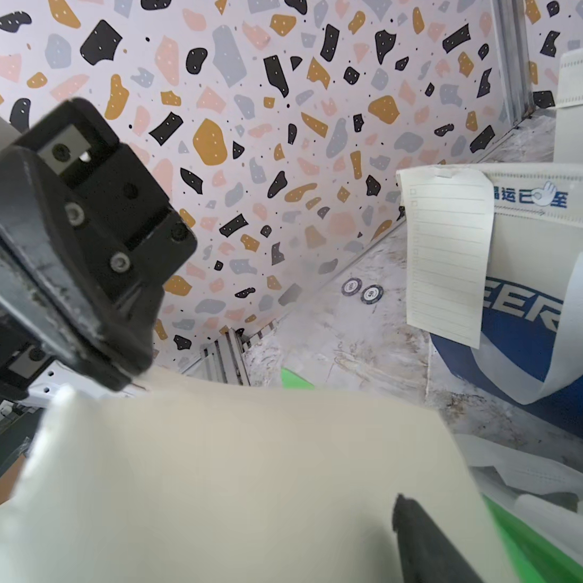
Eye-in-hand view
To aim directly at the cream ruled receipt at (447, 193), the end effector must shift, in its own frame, up.
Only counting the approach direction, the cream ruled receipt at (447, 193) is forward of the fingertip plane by 21.8 centimeters.
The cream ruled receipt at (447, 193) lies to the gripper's right.
